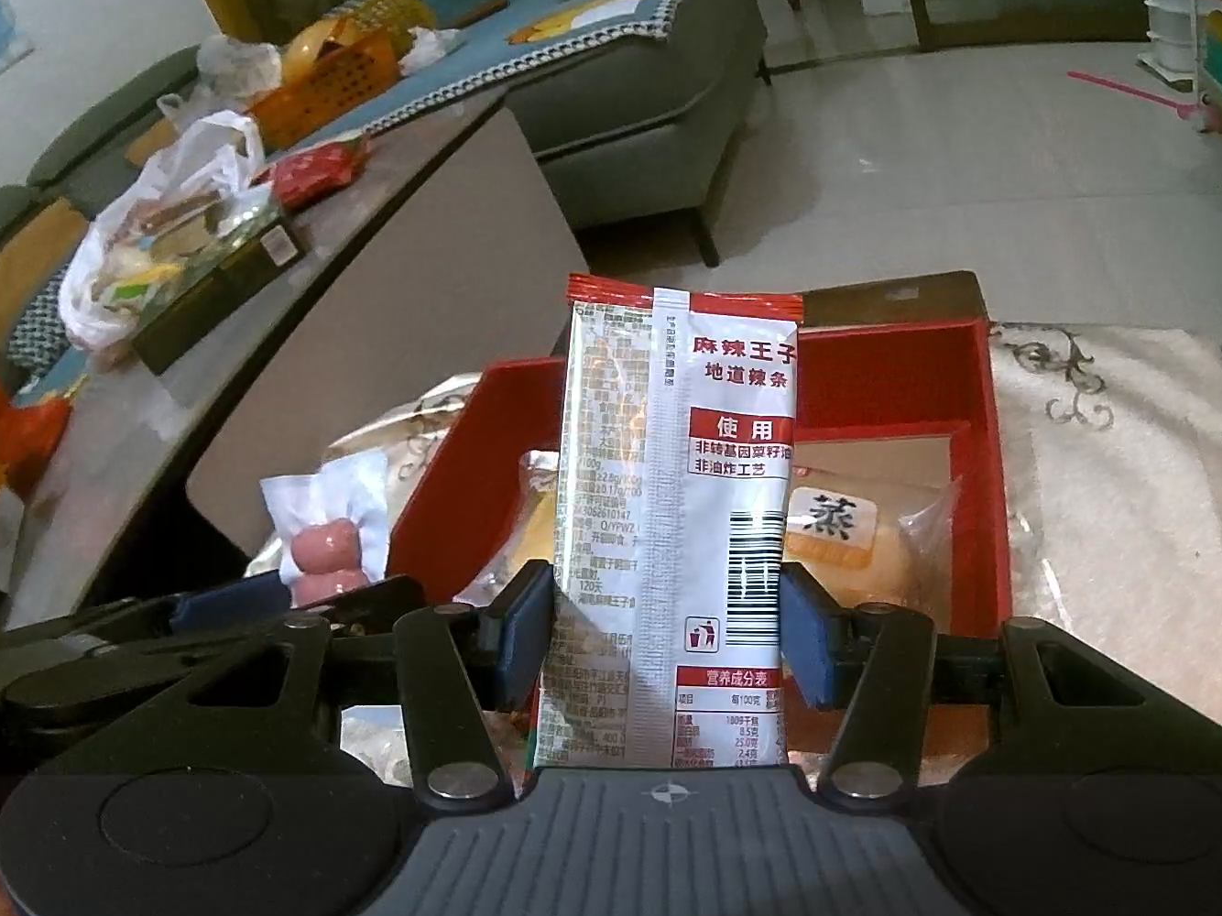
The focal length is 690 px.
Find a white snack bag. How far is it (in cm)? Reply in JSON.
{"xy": [662, 670], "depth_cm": 13.2}
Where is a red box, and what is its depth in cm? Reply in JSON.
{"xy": [881, 381], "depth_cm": 34.1}
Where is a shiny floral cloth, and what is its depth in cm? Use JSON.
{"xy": [1146, 517], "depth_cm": 26.7}
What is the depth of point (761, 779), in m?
0.06
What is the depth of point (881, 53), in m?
1.58
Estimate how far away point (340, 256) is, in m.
0.53
